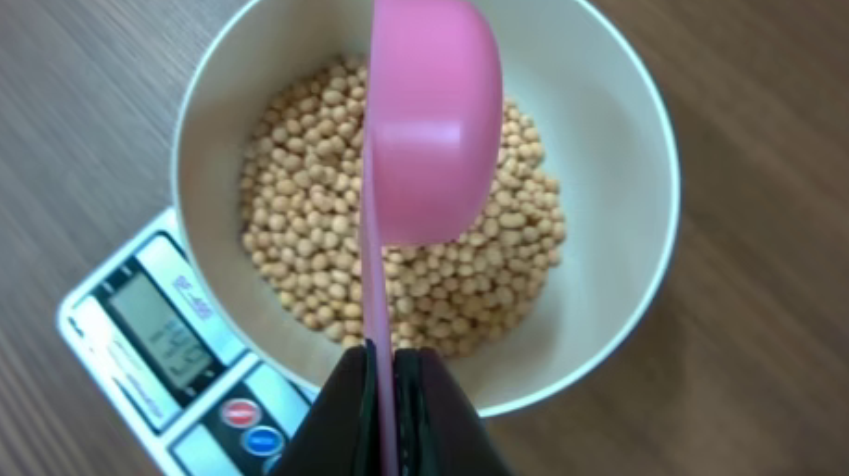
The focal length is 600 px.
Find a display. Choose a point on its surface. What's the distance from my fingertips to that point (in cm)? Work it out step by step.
Where the fingertips would meet: at (392, 377), depth ≈ 9.5 cm
Display: at (167, 339), depth ≈ 25.4 cm
Ahead = object depth - fingertip depth = 25.4 - 9.5 = 15.9 cm
Right of the fingertips ≈ -9.6 cm
Down from the fingertips ≈ 4.3 cm
Straight-line distance = √(ahead² + right² + down²) = √(15.9² + (-9.6)² + 4.3²) = 19.1 cm
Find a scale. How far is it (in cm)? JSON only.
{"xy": [212, 410], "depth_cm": 24.4}
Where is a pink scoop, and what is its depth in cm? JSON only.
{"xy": [434, 80], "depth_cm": 13.2}
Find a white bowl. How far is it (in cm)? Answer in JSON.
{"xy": [575, 75], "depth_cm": 23.4}
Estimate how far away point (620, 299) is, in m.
0.194
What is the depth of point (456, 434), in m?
0.065
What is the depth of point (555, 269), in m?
0.242
